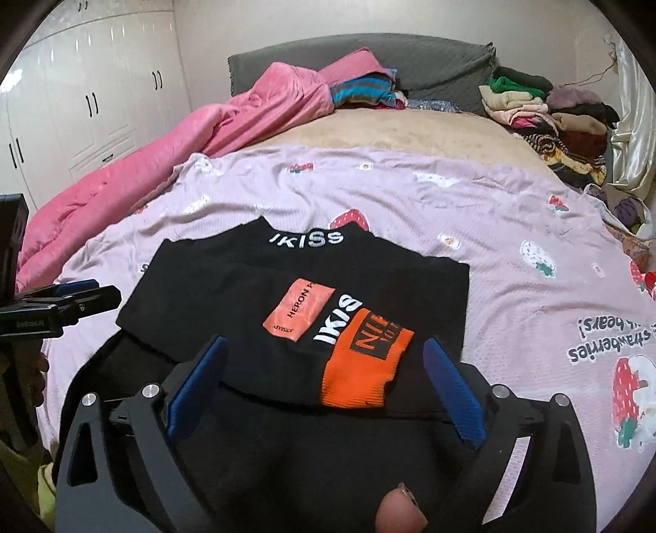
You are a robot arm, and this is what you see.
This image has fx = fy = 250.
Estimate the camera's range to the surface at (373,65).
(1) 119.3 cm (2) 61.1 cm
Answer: (1)
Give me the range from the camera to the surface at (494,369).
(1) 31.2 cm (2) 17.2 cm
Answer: (2)
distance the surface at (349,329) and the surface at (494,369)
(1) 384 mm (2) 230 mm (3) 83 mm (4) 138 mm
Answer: (4)
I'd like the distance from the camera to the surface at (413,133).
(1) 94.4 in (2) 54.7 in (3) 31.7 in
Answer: (3)
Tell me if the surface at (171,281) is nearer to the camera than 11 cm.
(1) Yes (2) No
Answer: (2)
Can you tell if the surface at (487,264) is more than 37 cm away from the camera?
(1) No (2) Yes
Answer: (1)
